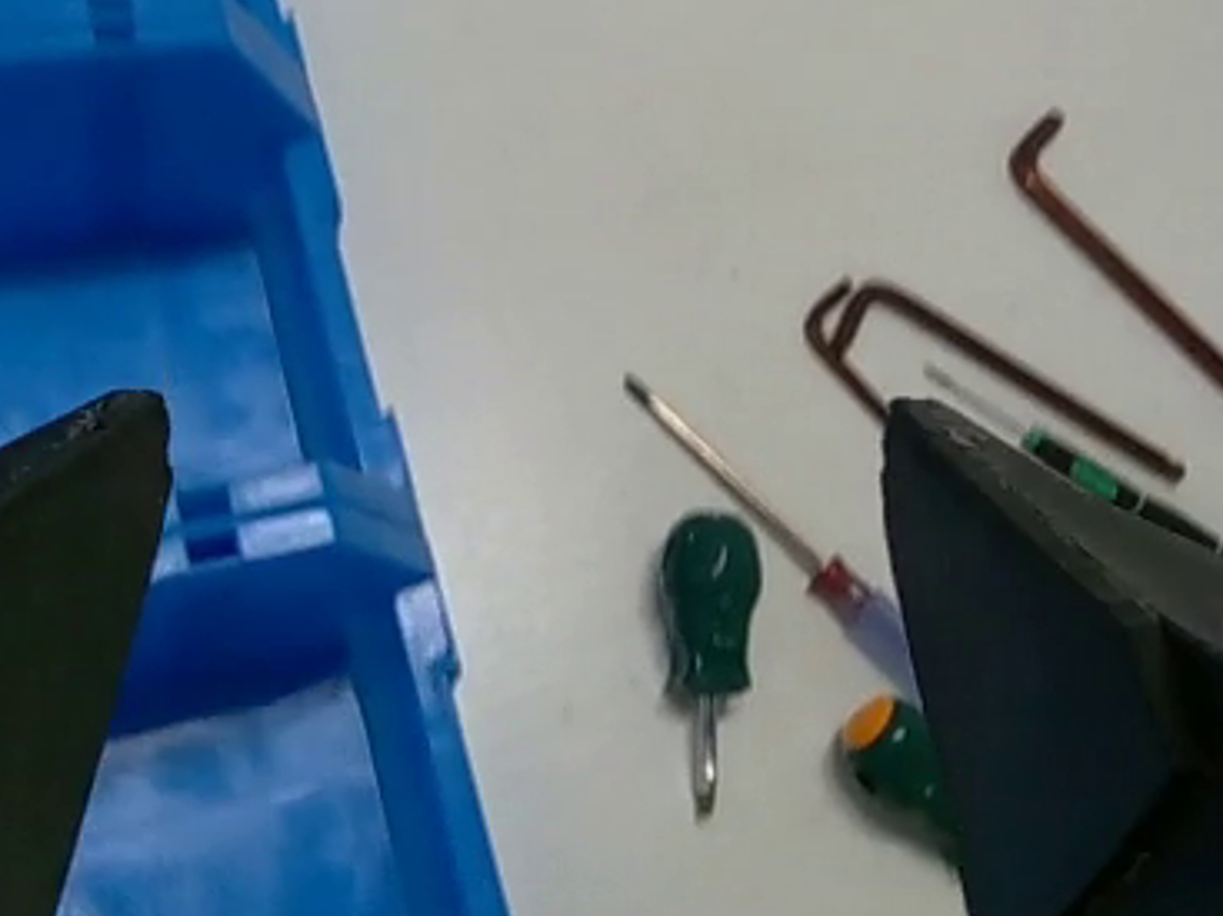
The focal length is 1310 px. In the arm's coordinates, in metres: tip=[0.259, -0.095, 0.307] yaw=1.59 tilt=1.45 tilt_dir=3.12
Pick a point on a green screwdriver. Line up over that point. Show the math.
Green screwdriver: pixel (711, 557)
Spot straight below the gripper: (256, 832)
Gap right in the picture ≈ 0.137 m
Gap up in the picture ≈ 0.088 m
Picture right, in the arm's axes = (cos(yaw), sin(yaw)) = (cos(1.59), sin(1.59)) = (-0.019, 1.000)
Picture up, in the arm's axes = (-sin(yaw), cos(yaw)) = (-1.000, -0.019)
Move = gap right × picture right + gap up × picture up = 0.137 × (-0.019, 1.000) + 0.088 × (-1.000, -0.019) = (-0.091, 0.135) m
Goal = tip + move = (0.259, -0.095) + (-0.091, 0.135) = (0.168, 0.040) m
Distance to move = √((-0.091)² + 0.135²) = 0.163 m
Lined up already (within 0.02 m)? 0.163 ≥ 0.02, so no
